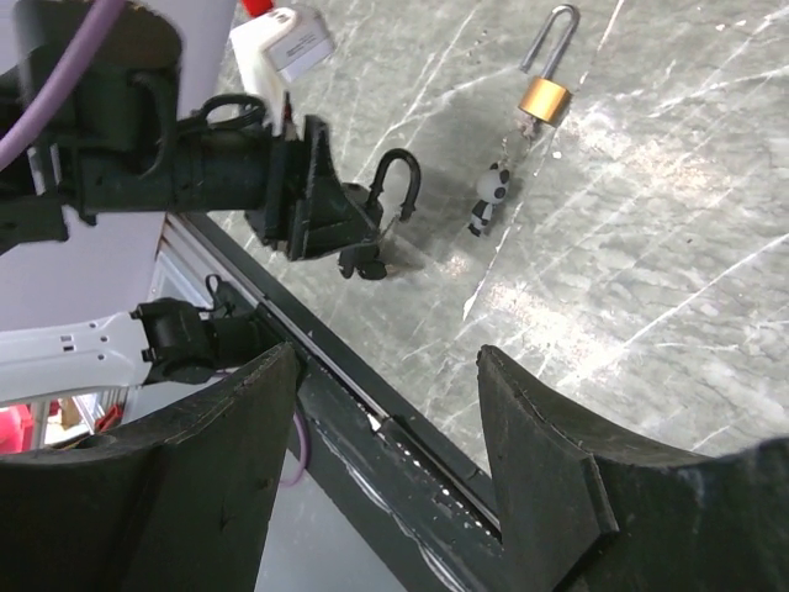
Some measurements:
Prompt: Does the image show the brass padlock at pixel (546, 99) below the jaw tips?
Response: no

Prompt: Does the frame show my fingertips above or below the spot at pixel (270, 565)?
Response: above

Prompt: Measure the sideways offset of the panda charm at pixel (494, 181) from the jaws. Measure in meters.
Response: 0.074 meters right

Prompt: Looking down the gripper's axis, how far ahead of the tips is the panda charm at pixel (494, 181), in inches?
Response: 8.9 inches

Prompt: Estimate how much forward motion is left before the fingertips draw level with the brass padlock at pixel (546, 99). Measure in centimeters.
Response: 25.9 centimeters

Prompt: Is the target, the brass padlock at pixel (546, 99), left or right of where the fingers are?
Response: right

